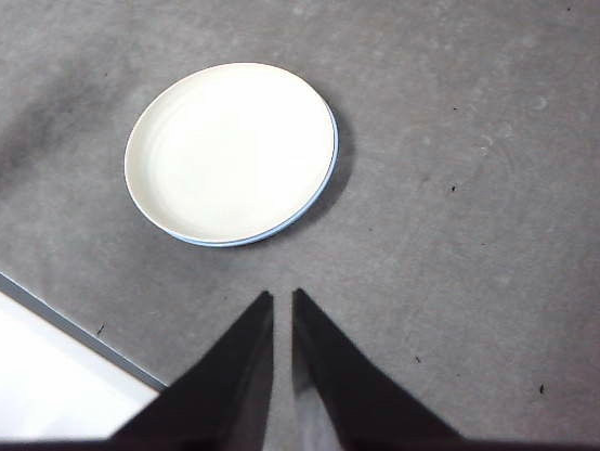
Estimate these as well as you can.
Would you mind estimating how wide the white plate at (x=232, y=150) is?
The white plate at (x=232, y=150): about 19.6 cm.

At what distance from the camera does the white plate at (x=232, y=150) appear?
The camera is 48.7 cm from the white plate at (x=232, y=150).

